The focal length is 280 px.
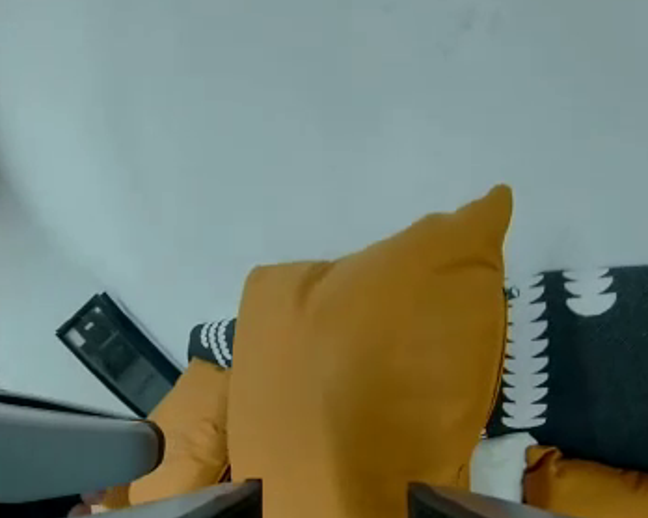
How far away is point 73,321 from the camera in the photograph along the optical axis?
1317 millimetres

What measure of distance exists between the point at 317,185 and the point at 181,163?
28.0cm

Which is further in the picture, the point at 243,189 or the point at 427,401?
the point at 243,189

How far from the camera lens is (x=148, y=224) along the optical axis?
68.2cm

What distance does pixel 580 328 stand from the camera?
20.7 centimetres

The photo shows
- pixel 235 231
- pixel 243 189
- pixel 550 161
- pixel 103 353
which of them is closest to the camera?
pixel 550 161

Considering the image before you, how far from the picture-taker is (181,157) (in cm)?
47.5

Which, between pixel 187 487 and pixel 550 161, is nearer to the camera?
pixel 550 161

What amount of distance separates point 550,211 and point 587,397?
0.19 m

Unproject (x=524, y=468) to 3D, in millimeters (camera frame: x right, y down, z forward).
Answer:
(236, 222, 219)

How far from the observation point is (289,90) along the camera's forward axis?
321 mm

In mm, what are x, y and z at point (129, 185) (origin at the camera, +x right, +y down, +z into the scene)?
(-462, -202, 628)

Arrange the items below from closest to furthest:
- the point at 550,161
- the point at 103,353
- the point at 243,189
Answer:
the point at 550,161
the point at 243,189
the point at 103,353

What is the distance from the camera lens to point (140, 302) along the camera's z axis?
114.9 cm

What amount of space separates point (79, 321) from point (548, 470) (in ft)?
6.71

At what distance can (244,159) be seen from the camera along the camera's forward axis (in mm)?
408

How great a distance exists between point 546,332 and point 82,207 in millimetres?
1318

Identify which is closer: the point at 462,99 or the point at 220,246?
the point at 462,99

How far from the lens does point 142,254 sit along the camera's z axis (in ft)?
2.65

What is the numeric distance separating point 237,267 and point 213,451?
1.399ft

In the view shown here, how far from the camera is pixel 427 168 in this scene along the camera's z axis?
0.29 meters

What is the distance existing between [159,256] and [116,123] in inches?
14.27

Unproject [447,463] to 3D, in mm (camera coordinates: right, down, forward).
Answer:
(86, 132, 146)
